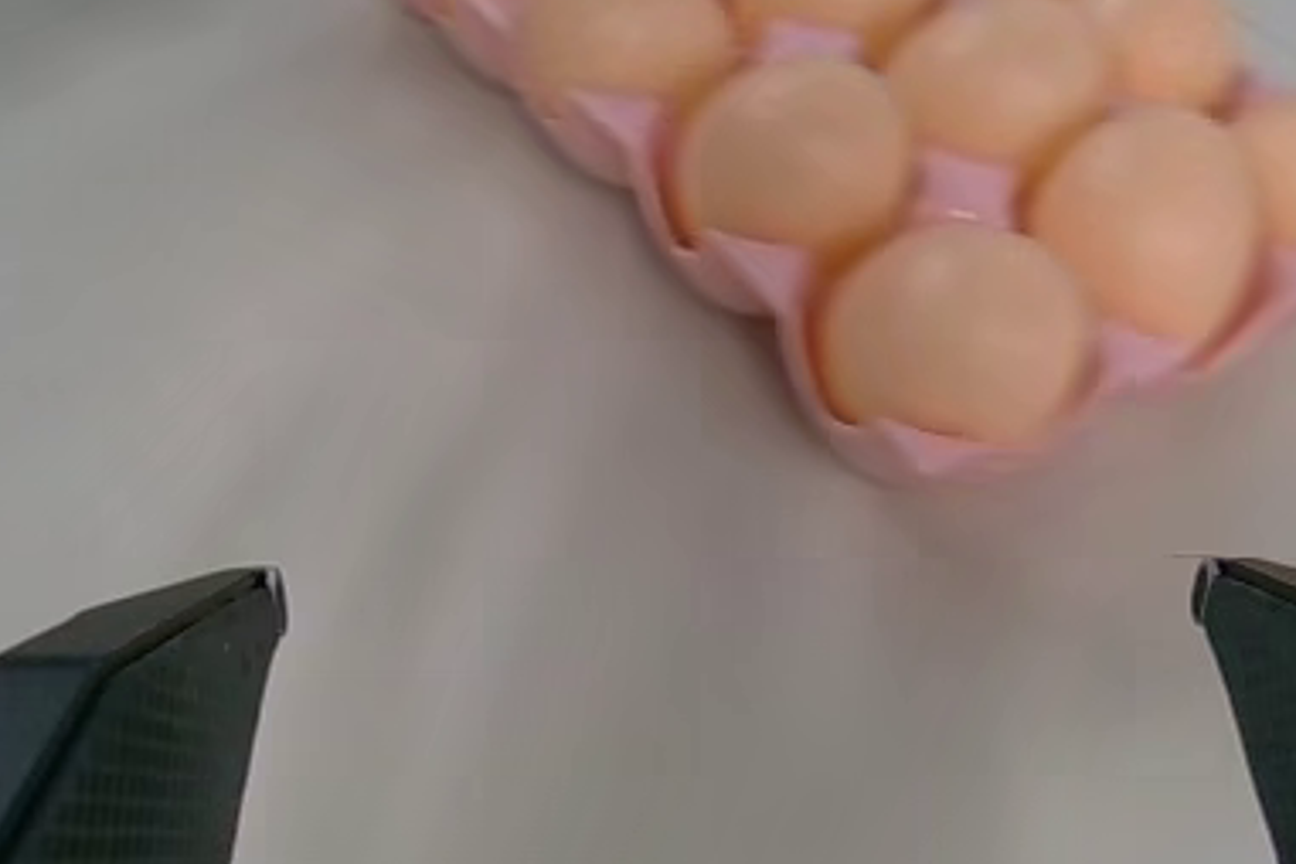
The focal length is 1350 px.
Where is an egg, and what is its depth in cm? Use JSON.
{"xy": [1151, 212], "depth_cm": 21.9}
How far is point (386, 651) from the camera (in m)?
0.204
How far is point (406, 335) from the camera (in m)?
0.253
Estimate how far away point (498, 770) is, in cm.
19.2
